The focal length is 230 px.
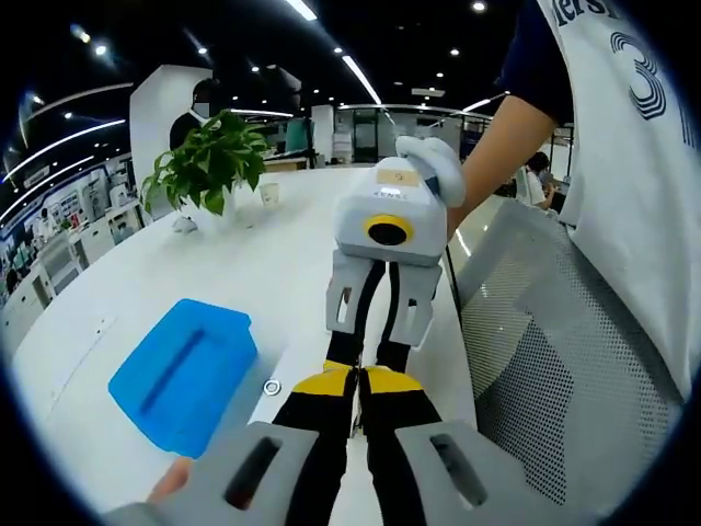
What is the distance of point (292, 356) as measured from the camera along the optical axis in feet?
0.778

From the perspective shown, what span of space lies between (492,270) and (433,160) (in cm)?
22.9

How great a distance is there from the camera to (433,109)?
5022 millimetres

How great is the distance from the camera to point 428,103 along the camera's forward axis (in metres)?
5.054

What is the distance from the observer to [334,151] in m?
6.127

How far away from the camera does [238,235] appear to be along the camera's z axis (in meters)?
0.552

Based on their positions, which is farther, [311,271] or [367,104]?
[367,104]

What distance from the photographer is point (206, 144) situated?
17.13 inches

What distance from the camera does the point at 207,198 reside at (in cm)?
48.1

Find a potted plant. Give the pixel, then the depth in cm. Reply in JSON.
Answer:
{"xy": [208, 163], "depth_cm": 40.5}

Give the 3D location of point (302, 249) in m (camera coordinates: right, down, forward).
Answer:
(-0.108, -0.030, 0.468)

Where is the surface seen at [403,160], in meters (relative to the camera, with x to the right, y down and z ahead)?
(0.032, -0.068, 0.139)

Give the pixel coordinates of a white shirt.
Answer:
(625,163)

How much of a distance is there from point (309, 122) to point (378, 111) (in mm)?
4981

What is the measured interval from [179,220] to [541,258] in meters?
0.914

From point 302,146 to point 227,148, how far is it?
131.2 centimetres

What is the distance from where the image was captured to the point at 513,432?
0.483 feet

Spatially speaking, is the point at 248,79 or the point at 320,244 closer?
the point at 320,244

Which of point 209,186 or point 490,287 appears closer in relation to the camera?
point 490,287
